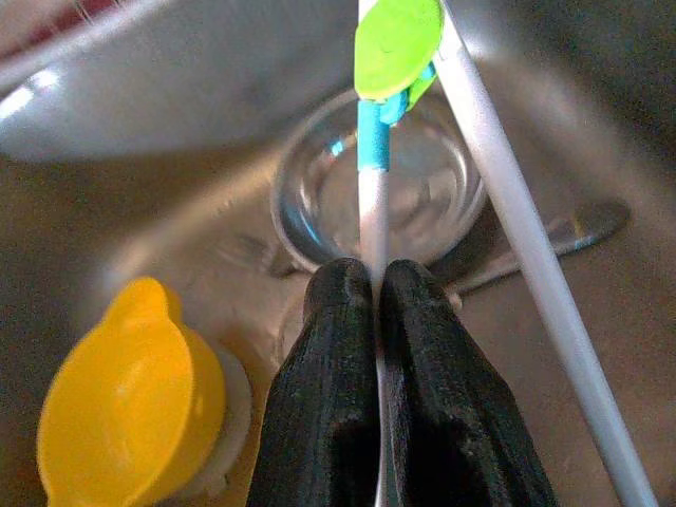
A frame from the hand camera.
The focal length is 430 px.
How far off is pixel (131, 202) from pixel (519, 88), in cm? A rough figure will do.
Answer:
26 cm
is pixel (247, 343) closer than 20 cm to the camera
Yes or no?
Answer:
no
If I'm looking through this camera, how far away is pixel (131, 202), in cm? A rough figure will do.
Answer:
29 cm
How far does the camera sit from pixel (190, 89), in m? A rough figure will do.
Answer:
0.25 m
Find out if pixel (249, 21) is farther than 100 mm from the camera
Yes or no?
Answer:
yes
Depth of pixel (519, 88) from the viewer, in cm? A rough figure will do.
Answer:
26 cm
